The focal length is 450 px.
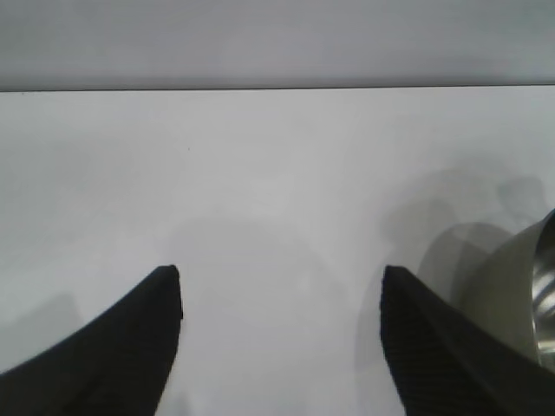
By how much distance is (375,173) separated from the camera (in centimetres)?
37.5

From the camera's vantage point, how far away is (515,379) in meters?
0.067

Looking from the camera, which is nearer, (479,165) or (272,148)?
(272,148)

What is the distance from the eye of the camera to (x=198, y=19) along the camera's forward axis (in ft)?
0.891

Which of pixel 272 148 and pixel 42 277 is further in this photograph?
pixel 272 148

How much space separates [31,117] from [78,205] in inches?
2.31

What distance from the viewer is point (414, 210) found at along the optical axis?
38.1 cm

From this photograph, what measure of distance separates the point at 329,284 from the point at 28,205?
0.194 m

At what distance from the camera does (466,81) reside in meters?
0.505

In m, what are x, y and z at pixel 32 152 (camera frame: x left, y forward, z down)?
(0.143, 0.239, -0.021)

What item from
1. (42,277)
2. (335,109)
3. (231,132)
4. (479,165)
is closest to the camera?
(42,277)

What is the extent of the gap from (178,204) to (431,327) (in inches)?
8.29

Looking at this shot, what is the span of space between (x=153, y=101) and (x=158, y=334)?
225 millimetres

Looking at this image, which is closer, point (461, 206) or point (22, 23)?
point (22, 23)

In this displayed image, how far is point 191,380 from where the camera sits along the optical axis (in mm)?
237

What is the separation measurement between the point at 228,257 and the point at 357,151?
0.159 metres

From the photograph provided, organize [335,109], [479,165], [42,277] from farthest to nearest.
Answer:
[479,165]
[335,109]
[42,277]

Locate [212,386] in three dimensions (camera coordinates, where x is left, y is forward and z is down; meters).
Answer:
(0.043, 0.241, 0.110)

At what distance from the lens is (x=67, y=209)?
23.8 centimetres

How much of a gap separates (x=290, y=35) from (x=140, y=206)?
0.164m

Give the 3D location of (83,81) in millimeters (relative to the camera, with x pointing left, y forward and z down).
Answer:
(134, 281, -70)

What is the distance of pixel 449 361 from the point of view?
0.078 meters

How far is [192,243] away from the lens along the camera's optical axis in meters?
0.267
